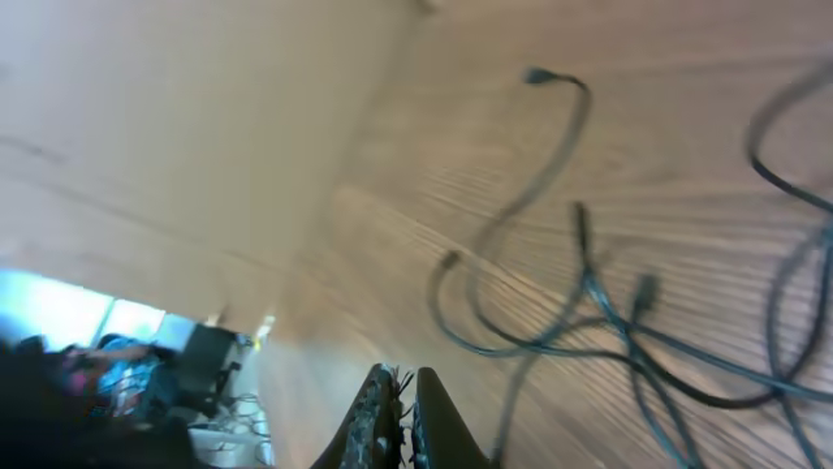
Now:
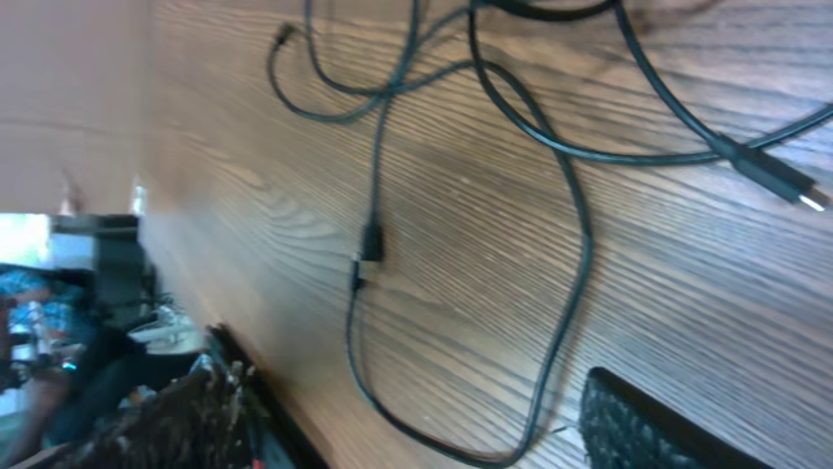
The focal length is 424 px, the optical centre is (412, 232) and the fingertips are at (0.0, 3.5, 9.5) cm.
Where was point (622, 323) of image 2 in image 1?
out of view
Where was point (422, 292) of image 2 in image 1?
out of view
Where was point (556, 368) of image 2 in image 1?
out of view
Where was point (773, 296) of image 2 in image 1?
out of view
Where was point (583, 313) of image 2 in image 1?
out of view
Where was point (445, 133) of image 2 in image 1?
[584, 408]
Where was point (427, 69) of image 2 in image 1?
[577, 344]
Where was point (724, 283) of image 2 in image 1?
out of view
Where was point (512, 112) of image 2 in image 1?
[661, 433]
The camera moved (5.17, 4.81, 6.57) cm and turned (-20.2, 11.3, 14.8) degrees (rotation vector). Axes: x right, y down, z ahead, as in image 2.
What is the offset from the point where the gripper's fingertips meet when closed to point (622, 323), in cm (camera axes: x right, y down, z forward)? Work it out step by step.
In image 1: out of view, so can't triangulate
Estimated depth ≈ 19.8 cm
Right of the camera = (x - centre x) · depth / focal length = (622 - 412) · 19.8 / 424 = 9.8 cm
Down from the camera = (y - centre y) · depth / focal length = (323 - 232) · 19.8 / 424 = 4.2 cm
Offset = (right, down, depth) - fingertips = (9.8, 4.2, 19.8) - (0.0, 3.5, 9.5) = (9.8, 0.7, 10.3) cm
Between the fingers? no
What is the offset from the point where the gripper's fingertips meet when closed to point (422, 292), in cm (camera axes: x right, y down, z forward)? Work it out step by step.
In image 1: out of view, so can't triangulate
Estimated depth ≈ 28.8 cm
Right of the camera = (x - centre x) · depth / focal length = (422 - 412) · 28.8 / 424 = 0.7 cm
Down from the camera = (y - centre y) · depth / focal length = (292 - 232) · 28.8 / 424 = 4.1 cm
Offset = (right, down, depth) - fingertips = (0.7, 4.1, 28.8) - (0.0, 3.5, 9.5) = (0.7, 0.6, 19.3) cm
Between the fingers? no
